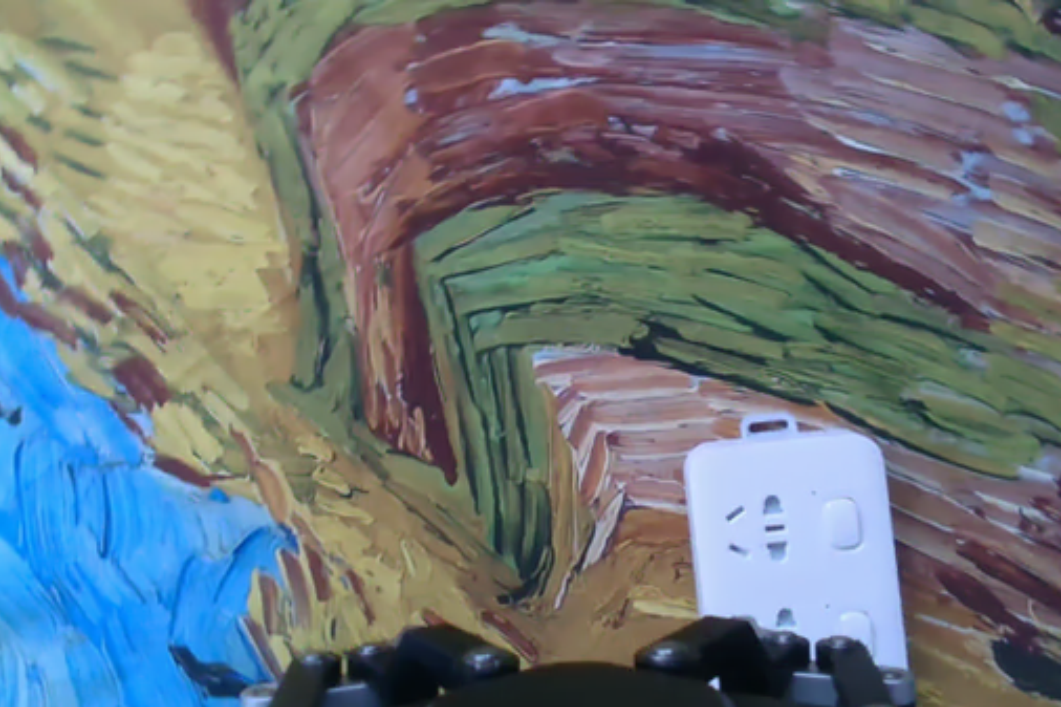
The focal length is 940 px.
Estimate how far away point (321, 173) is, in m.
0.385
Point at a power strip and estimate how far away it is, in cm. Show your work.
Pixel: (785, 485)
Opposite edges: (695, 557), (891, 535)
Apparent size = sqrt((891 - 695)**2 + (557 - 535)**2) = 197 px
Real size ~ 7.3 cm
Distance = focal length * real size / apparent size = 940 * 7.3 / 197 = 34.8 cm
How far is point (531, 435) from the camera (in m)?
0.383
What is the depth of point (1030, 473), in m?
0.379
